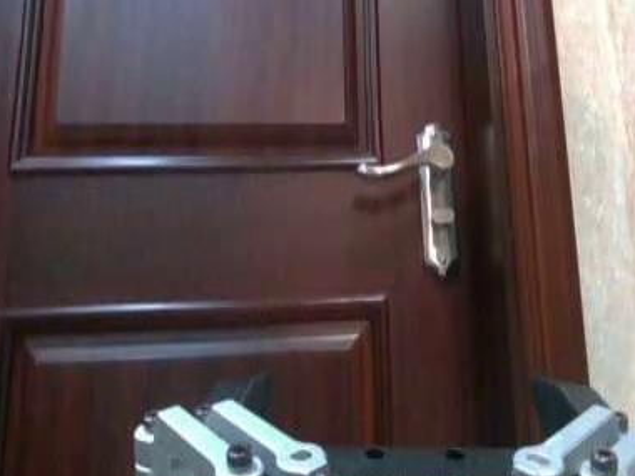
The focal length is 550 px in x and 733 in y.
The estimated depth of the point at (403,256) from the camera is 0.65 m.
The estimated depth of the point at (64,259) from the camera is 0.65 m.
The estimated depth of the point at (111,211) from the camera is 0.66 m.
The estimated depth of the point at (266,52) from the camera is 0.70 m.
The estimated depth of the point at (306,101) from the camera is 0.69 m.
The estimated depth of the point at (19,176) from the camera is 0.67 m.
